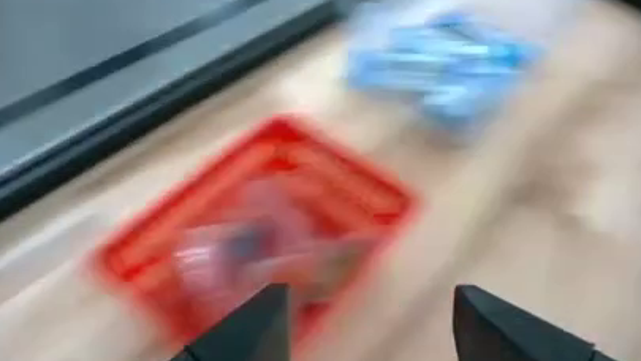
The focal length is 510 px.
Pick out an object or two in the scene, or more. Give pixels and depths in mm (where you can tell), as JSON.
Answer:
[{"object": "clear bin", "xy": [440, 56]}, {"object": "red basket", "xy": [268, 236], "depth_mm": 299}]

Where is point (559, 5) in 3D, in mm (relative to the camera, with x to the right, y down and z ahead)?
(258, -188, 559)

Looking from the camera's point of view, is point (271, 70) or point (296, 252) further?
point (271, 70)

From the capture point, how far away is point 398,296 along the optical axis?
32.0 centimetres

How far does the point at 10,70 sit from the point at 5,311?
166.4 centimetres

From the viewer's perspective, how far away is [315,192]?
1.097 ft

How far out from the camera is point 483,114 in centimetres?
41.8

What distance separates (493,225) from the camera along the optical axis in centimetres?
36.3

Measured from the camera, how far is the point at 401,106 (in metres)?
0.43

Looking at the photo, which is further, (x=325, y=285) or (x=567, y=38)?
(x=567, y=38)

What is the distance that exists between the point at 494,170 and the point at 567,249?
0.264ft

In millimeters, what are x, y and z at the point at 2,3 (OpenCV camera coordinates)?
(-1141, -630, 1886)

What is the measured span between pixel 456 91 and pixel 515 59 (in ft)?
0.30

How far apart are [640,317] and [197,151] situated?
12.82 inches

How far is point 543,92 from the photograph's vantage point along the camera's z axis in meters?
0.46

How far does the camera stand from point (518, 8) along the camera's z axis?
0.55 m

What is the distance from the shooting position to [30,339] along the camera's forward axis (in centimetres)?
28.3

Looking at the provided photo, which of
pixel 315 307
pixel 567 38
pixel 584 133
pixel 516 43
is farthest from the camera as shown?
pixel 567 38
